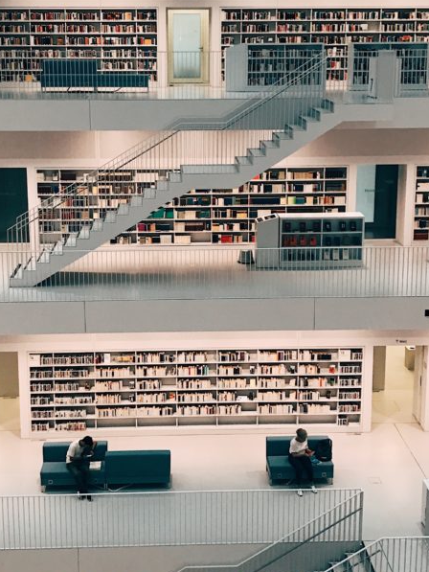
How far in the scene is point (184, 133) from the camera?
1442 centimetres

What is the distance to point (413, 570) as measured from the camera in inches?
411

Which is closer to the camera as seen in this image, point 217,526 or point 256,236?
point 217,526

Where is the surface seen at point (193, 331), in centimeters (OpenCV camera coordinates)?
(-29, 64, 1288)

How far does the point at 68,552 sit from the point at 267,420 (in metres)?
4.42

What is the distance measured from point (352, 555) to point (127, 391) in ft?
16.4

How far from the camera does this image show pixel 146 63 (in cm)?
1487

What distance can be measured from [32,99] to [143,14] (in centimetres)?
280

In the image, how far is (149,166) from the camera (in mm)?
14747

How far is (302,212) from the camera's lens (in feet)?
49.7

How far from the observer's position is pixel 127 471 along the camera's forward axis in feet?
38.9

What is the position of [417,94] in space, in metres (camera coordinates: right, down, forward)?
(2.92, -2.75, 13.33)

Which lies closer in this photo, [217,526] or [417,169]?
[217,526]

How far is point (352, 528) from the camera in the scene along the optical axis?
1096cm

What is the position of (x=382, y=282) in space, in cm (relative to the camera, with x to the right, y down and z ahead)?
(235, -6, 1307)

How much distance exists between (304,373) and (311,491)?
107 inches

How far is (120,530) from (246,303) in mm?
3339

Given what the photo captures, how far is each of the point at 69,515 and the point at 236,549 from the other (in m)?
2.08

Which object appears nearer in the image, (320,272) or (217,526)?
(217,526)

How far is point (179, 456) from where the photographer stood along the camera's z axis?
1318 cm

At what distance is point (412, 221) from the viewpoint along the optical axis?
49.5 feet
